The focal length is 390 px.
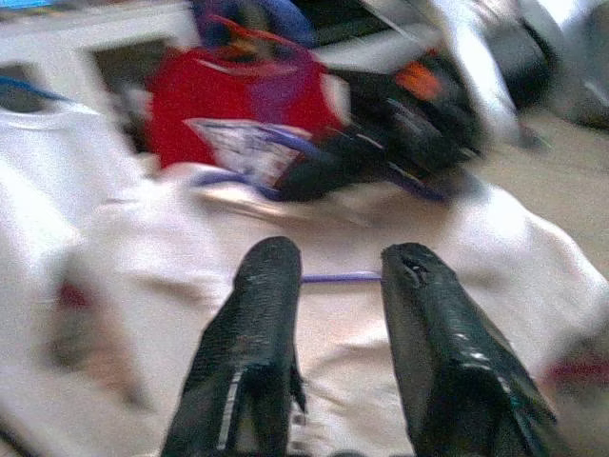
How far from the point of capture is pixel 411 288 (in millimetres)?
77

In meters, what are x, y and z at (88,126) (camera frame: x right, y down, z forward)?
(-0.289, -0.132, 0.509)

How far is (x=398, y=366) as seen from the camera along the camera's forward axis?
8.1cm

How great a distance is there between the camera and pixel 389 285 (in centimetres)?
8.7

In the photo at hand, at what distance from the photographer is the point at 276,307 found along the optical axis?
7.0cm

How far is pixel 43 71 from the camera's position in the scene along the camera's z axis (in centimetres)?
87.9

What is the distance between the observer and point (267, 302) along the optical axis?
70 mm

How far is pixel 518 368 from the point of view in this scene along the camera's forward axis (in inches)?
2.35

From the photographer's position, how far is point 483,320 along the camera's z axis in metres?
0.067

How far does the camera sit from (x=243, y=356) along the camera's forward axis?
0.199ft
